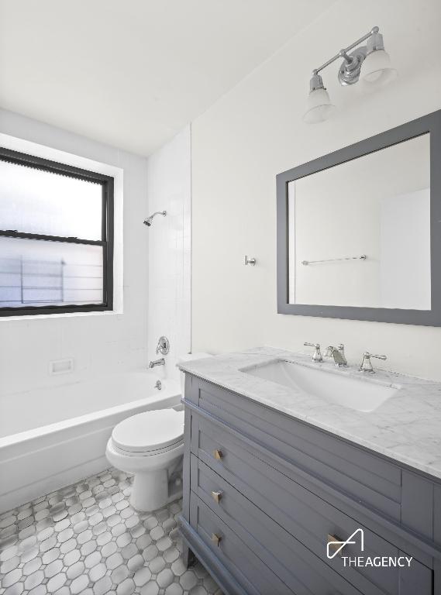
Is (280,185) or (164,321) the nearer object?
(280,185)

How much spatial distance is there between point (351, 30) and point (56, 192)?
2.47 meters

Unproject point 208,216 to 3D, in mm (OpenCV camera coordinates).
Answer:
(-91, -596, 2137)

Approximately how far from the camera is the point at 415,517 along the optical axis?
0.59 metres

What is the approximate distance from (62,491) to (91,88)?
8.52 ft

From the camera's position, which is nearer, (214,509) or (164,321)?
(214,509)

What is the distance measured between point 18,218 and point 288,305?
234 centimetres

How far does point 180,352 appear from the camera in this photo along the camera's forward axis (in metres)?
2.45

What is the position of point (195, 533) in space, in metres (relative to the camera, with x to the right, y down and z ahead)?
(-0.10, 1.00, 1.22)

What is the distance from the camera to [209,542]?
1.16 meters

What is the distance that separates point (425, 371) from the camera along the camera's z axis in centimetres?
108

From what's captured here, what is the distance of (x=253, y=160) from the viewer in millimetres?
1773

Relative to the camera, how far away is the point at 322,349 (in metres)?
1.42

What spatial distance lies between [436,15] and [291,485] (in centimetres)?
168

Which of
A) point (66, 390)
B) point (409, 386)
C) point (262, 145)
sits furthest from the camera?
point (66, 390)

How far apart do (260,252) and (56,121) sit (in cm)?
201

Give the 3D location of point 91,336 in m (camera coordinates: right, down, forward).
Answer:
(-1.17, 0.36, 2.64)

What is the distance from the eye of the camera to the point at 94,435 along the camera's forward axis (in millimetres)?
1883

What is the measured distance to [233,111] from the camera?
1.91 metres

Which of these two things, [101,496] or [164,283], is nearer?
[101,496]

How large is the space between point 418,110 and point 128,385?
2.75 meters

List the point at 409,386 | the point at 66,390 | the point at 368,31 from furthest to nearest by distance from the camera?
the point at 66,390, the point at 368,31, the point at 409,386

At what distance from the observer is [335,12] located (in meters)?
1.34
